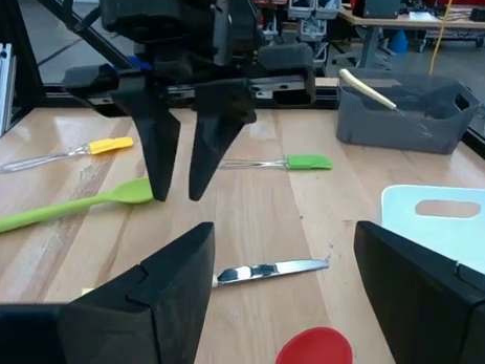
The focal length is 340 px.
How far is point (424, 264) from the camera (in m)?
0.07
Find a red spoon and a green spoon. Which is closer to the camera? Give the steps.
Red spoon: at (320, 346), depth ≈ 24.2 cm
Green spoon: at (131, 192), depth ≈ 38.5 cm
Compare the depths: 24.2 < 38.5
Answer: red spoon
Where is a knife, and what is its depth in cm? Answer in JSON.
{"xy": [247, 273], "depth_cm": 30.9}
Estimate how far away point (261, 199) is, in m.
0.40
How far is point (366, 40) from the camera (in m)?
2.44
